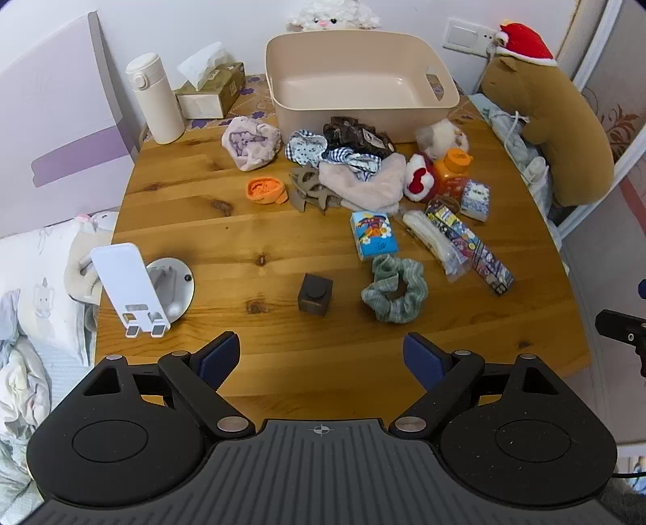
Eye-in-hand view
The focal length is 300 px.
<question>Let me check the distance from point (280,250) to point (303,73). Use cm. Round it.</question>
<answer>35</answer>
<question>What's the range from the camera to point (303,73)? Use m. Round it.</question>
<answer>0.46</answer>
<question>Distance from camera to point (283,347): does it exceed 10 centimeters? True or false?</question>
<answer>True</answer>
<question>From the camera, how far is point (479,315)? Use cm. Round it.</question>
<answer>33</answer>
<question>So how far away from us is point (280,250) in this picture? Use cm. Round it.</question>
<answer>36</answer>
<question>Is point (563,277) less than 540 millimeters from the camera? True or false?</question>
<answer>True</answer>
